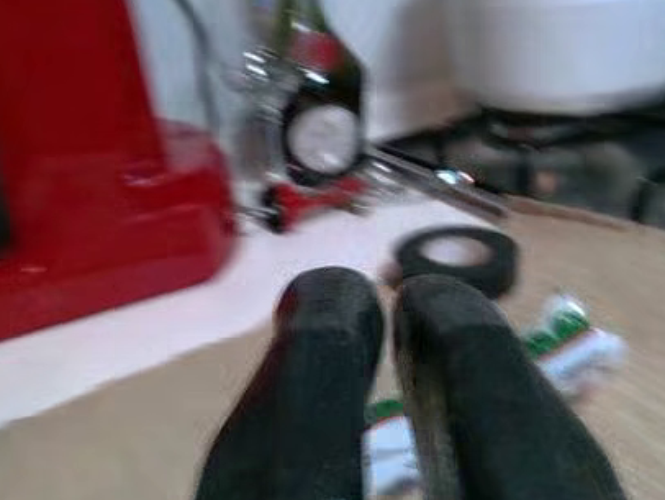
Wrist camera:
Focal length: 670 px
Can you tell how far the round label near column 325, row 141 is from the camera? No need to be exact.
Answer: That's 0.50 m.
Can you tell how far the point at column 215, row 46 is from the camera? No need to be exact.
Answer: That's 0.45 m.
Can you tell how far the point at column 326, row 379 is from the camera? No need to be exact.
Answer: That's 0.07 m.
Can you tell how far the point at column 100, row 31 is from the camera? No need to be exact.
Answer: That's 0.33 m.
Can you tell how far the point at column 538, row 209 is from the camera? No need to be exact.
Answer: That's 0.41 m.
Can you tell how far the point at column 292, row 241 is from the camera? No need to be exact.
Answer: That's 0.43 m.
